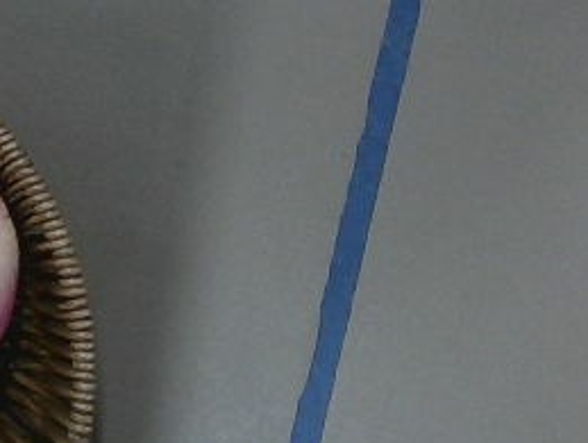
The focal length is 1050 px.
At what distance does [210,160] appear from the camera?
35.2cm

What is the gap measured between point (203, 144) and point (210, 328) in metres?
0.063

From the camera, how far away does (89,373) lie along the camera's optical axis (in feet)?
1.036

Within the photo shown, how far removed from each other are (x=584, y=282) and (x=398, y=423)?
0.255 feet

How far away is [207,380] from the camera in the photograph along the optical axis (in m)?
0.361

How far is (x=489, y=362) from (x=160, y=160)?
0.424 feet

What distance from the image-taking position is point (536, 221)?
0.355 m

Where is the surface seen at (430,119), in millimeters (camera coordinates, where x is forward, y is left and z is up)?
(351, -45, 34)

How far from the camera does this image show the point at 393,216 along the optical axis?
0.355 m

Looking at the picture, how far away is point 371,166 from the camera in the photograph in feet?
1.158

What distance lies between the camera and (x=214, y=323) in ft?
1.177

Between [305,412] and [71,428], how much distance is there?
84mm

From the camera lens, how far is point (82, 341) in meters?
0.314

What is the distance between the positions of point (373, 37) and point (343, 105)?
0.081 feet

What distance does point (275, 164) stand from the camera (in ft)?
1.157

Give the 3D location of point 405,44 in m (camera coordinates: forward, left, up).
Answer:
(0.348, -0.037, 0.059)

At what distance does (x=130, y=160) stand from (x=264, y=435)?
104mm

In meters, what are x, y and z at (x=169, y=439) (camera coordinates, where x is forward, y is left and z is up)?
(0.363, 0.043, -0.074)
